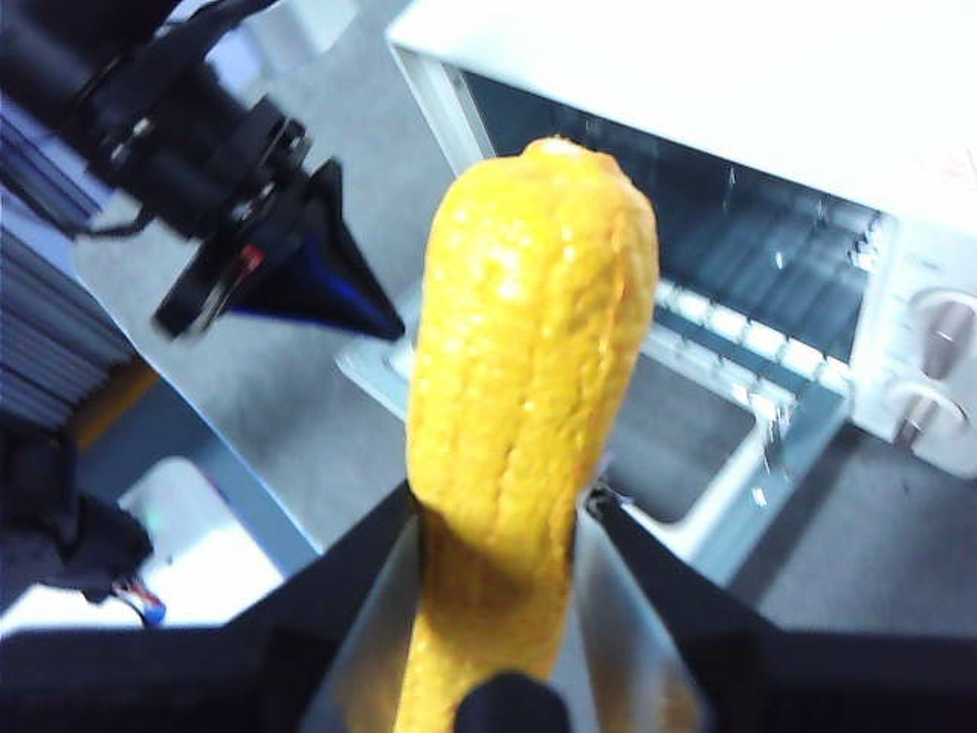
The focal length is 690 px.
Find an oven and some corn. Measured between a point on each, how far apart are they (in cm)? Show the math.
Oven: pixel (733, 78), depth ≈ 30.9 cm
Corn: pixel (527, 384), depth ≈ 10.2 cm
Difference across the image ≈ 16.5 cm
Depth difference = 30.9 − 10.2 = 20.7 cm
Total distance = √(difference across the image² + depth difference²) = √(16.5² + 20.7²) = 26.5 cm
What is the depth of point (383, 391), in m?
0.53
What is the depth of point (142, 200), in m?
0.31
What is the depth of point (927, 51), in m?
0.28
